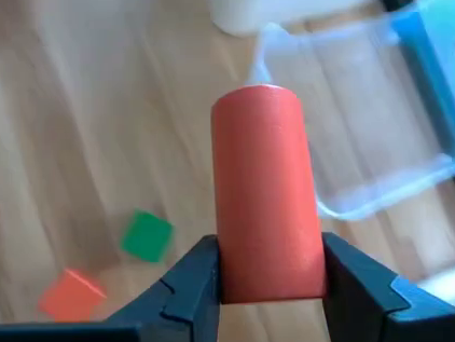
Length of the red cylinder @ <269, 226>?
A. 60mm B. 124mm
A
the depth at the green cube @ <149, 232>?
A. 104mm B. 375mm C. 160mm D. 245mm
D
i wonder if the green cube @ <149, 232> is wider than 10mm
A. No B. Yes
B
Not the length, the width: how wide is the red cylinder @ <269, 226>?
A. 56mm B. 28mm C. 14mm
B
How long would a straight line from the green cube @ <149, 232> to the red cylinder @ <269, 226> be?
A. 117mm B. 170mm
B
